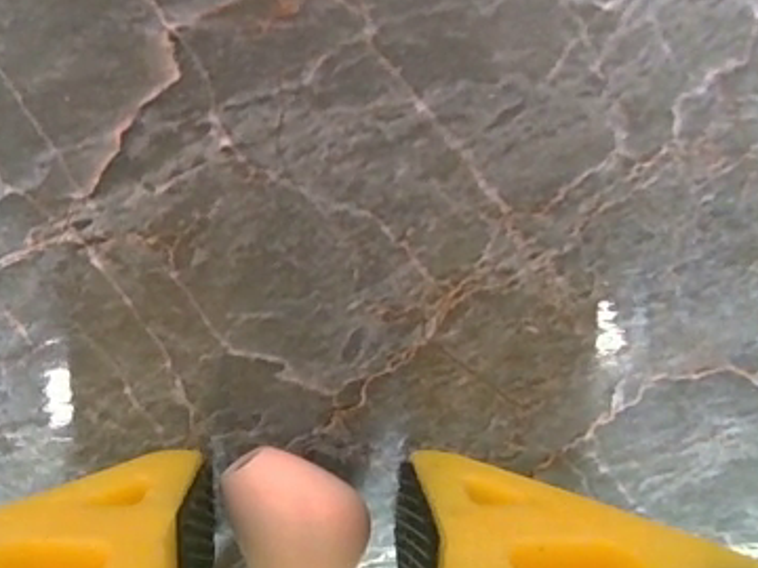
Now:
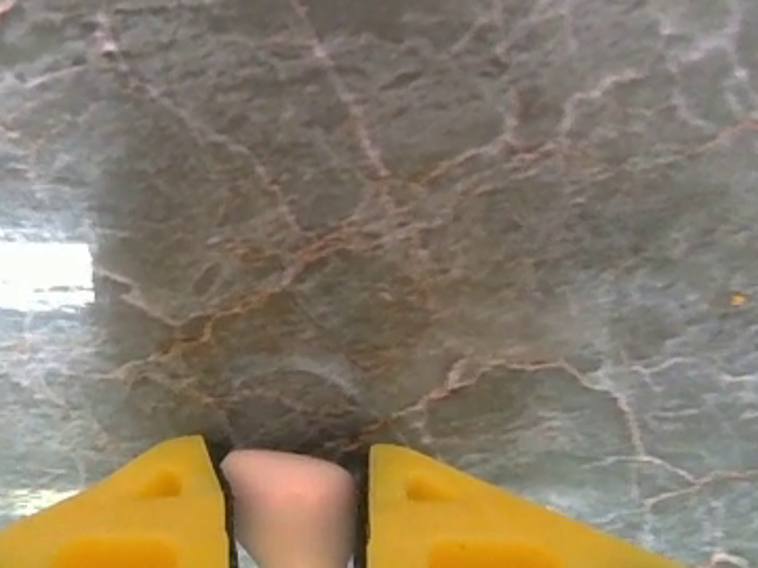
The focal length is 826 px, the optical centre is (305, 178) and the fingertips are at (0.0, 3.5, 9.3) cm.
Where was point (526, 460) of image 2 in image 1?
[712, 474]
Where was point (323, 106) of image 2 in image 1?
[433, 157]
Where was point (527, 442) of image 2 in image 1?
[709, 455]
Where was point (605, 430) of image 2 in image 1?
out of view
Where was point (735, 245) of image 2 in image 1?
out of view
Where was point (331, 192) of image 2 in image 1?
[458, 237]
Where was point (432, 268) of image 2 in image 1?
[572, 293]
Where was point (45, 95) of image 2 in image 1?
[174, 199]
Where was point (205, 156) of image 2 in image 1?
[331, 227]
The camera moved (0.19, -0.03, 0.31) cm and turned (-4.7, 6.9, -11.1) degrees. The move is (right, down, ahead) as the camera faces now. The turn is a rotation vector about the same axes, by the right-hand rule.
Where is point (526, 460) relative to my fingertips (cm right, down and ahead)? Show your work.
In image 1: (712, 474)
Lens distortion: small, but there's too little parallax to triangulate reliably
Depth by eye ≈ 9.3 cm
Right of the camera = (x − centre x) × depth / focal length = (526 − 305) × 9.3 / 826 = 2.5 cm
Down from the camera = (y − centre y) × depth / focal length = (460 − 178) × 9.3 / 826 = 3.2 cm
From the fingertips = (right, down, depth) − fingertips = (2.5, 3.2, 9.3) − (0.0, 3.5, 9.3) = (2.5, -0.3, 0.0) cm
Is that point where the fingertips would close? maybe
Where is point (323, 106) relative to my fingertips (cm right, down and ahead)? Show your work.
In image 1: (433, 157)
Lens distortion: small
Without the rotation = (433, 157) rotated by (4.7, -6.9, 11.1) degrees = (342, 105)
Disparity in x = 342 − 323 = 19 px
Pixels from centre = 342 − 305 = 37 px
Depth = (focal length × move right − pixels from centre × move ahead) / disparity = (826 × 0.19 − 37 × 0.31) / 19 = (156.94 − 11.47) / 19 = 145.47 / 19 = 7.7 cm
Right of the camera = (x − centre x) × depth / focal length = (323 − 305) × 7.7 / 826 = 0.2 cm
Down from the camera = (y − centre y) × depth / focal length = (106 − 178) × 7.7 / 826 = -0.7 cm
From the fingertips = (right, down, depth) − fingertips = (0.2, -0.7, 7.7) − (0.0, 3.5, 9.3) = (0.2, -4.2, -1.6) cm
Is that point where the fingertips would close? no
